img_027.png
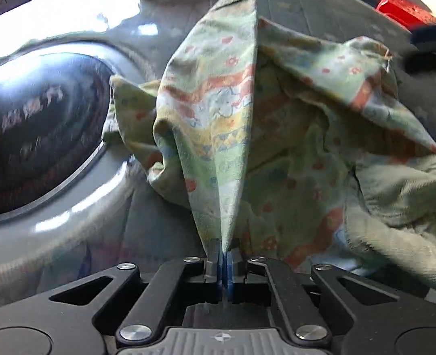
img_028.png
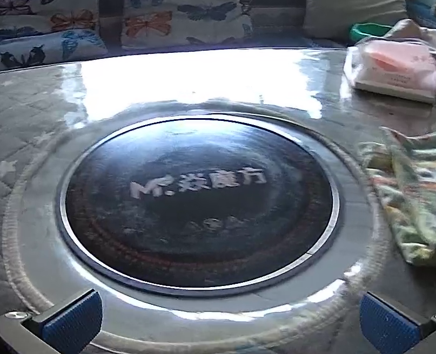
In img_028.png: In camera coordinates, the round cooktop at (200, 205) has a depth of 32 centimetres.
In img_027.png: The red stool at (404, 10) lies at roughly 98 centimetres from the camera.
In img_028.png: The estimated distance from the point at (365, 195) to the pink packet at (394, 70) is 26 centimetres.
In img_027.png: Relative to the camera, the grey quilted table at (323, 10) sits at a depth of 42 centimetres.
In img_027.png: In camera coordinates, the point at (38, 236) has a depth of 19 centimetres.
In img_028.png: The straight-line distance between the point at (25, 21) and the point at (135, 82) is 140 centimetres.
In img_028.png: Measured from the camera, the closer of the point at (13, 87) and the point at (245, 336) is the point at (245, 336).
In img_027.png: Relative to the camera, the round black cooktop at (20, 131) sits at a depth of 24 centimetres.
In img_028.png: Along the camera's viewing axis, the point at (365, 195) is 33 centimetres out.
